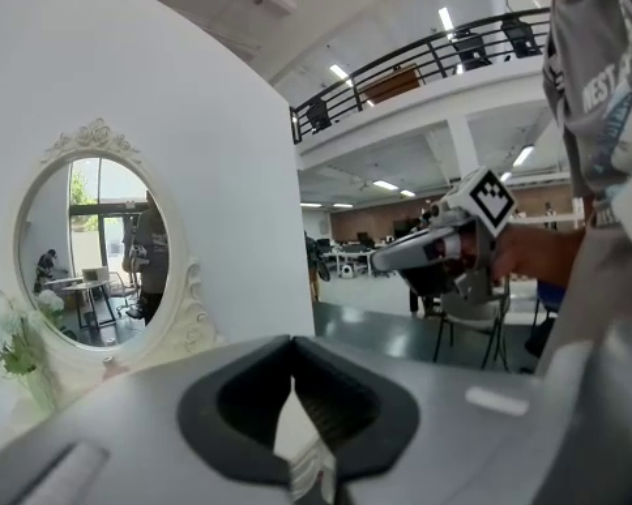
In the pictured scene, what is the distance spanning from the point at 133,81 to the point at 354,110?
3.54 meters

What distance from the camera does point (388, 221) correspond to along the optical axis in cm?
565.6

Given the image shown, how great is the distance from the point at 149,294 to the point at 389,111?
3.21m

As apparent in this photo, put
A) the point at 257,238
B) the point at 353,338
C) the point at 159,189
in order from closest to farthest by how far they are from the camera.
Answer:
the point at 159,189, the point at 257,238, the point at 353,338

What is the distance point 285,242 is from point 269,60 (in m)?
5.41

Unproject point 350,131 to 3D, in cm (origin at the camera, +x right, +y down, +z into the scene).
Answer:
(60.2, -193.4, 284.0)

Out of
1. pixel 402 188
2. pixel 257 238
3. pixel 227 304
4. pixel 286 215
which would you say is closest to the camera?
pixel 227 304

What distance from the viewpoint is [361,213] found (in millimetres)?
5826

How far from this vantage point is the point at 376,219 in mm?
5719

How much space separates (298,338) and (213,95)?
0.98 m

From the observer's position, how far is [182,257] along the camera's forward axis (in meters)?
0.53

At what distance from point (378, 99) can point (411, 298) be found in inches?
128.50

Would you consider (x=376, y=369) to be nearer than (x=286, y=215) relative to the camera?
Yes

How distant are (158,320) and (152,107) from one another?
0.72 metres

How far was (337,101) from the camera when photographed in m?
3.15

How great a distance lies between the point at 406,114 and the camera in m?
2.24

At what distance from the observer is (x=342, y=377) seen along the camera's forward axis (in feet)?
0.24

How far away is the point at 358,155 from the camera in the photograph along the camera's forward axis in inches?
131.27

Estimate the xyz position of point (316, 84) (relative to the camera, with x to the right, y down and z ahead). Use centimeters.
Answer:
(16.0, -468.4, 442.1)

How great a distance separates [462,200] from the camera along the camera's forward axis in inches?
8.64

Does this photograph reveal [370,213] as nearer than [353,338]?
No

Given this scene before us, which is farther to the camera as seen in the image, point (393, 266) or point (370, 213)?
point (370, 213)

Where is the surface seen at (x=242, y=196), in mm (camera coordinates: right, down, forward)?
(-308, -237, 768)
